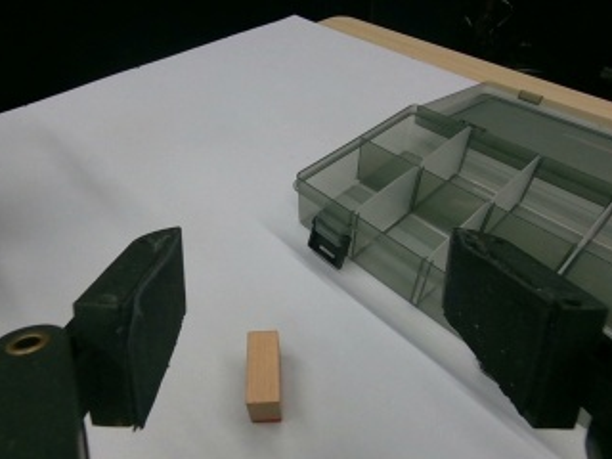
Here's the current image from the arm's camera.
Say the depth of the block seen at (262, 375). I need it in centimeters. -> approximately 19 cm
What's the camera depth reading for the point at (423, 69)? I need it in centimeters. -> approximately 46 cm
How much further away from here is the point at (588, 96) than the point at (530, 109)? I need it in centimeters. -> approximately 7 cm
